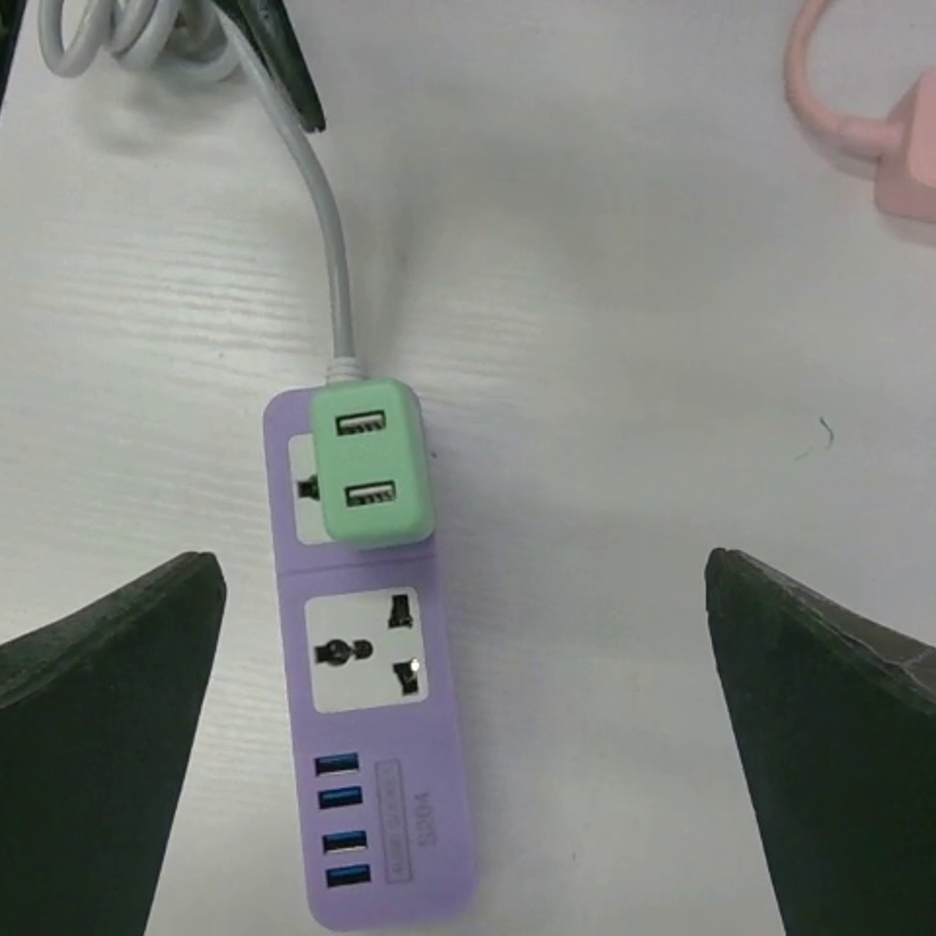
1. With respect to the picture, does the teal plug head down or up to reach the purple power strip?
down
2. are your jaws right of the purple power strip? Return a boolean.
true
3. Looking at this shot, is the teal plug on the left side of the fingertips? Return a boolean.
true
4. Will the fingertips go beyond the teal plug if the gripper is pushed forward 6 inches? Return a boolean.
true
